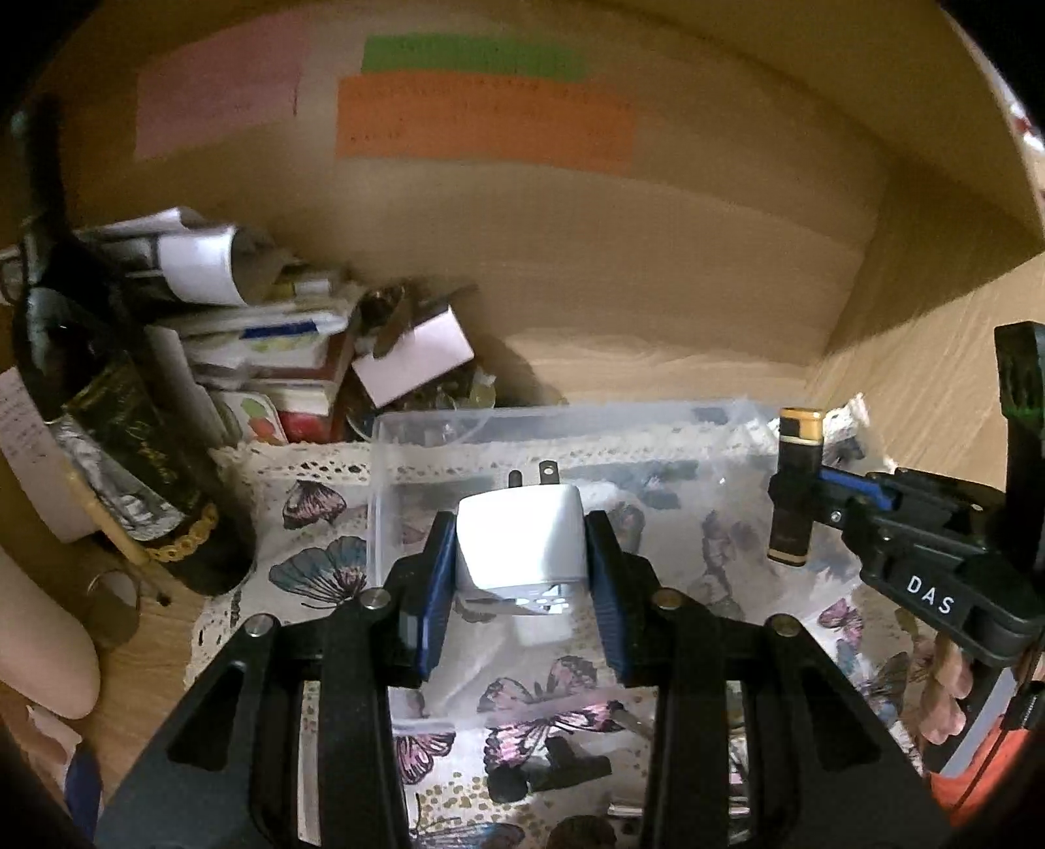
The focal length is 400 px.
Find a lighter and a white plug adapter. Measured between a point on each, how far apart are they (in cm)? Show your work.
Lighter: at (794, 484), depth ≈ 14.9 cm
White plug adapter: at (520, 543), depth ≈ 10.0 cm
Difference across the image ≈ 12.3 cm
Depth difference = 14.9 - 10.0 = 4.9 cm
Total distance = sqrt(difference across the image^2 + depth difference^2) = sqrt(12.3^2 + 4.9^2) = 13.2 cm
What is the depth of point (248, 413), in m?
0.191
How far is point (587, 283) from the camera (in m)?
0.304
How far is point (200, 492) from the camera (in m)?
0.161
